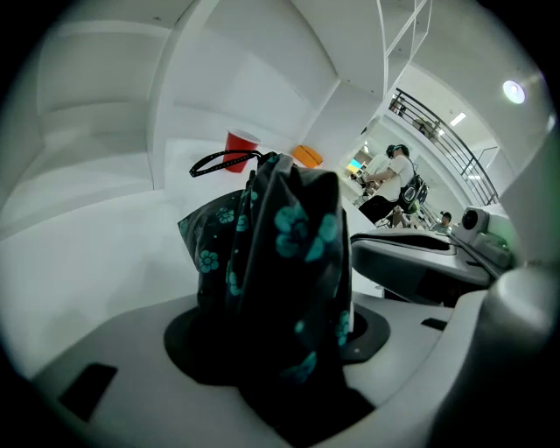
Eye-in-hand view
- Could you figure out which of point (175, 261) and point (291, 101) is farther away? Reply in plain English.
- Point (291, 101).
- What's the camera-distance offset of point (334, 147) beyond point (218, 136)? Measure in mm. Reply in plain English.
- It's 256 mm farther away.
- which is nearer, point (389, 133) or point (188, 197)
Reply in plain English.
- The nearer one is point (188, 197).
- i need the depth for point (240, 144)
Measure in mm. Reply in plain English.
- Depth: 225 mm.
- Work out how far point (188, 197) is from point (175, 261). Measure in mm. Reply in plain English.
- About 99 mm apart.
